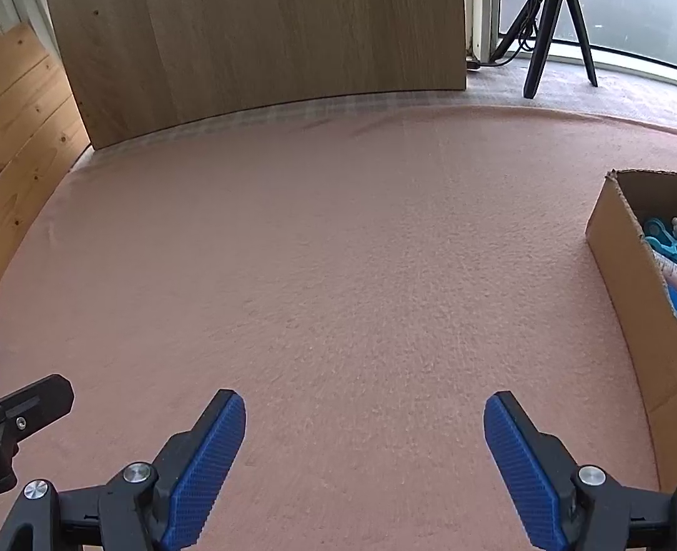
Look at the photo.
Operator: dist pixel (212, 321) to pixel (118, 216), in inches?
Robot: ~8.3 in
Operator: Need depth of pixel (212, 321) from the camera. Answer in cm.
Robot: ~26.5 cm
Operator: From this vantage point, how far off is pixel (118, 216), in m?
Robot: ~0.371 m
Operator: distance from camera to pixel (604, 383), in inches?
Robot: ~7.4 in
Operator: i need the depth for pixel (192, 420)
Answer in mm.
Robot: ~222 mm
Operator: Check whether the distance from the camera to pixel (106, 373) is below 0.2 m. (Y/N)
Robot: N
